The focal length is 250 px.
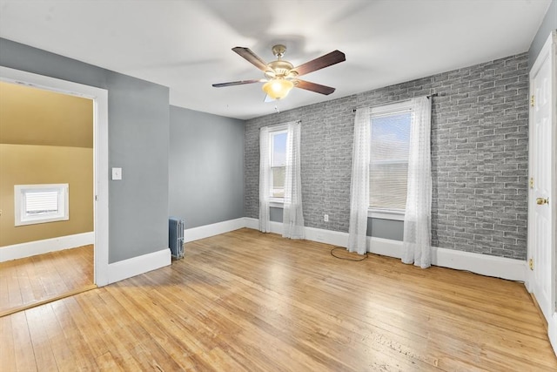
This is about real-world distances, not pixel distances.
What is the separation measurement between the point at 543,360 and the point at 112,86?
15.1 ft

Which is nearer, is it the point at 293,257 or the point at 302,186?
the point at 293,257

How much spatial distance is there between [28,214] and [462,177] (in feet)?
20.5

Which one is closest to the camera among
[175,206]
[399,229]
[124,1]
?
[124,1]

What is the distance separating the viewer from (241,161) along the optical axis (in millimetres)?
5797

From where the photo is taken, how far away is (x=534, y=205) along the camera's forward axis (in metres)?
2.45

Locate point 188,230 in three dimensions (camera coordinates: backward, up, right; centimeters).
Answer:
(-466, -83, -169)

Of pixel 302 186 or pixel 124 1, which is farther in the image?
pixel 302 186

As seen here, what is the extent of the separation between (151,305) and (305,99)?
368 cm

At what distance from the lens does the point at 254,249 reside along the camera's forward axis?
4160 millimetres

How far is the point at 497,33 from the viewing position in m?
2.32

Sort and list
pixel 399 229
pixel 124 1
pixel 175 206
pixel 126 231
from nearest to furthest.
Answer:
pixel 124 1 < pixel 126 231 < pixel 399 229 < pixel 175 206

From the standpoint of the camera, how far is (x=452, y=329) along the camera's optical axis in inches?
78.9

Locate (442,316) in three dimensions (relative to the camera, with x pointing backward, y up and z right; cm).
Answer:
(-219, -115, 144)

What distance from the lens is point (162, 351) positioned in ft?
5.81

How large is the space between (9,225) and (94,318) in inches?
110

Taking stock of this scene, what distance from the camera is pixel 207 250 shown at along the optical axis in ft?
13.5

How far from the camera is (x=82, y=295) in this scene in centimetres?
261

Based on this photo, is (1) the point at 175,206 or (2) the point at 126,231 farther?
(1) the point at 175,206

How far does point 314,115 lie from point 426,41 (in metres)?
2.32

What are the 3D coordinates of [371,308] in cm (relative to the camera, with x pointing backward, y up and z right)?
(-233, -115, 87)

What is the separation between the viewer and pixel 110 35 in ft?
7.38

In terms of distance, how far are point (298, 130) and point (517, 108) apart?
9.94 ft
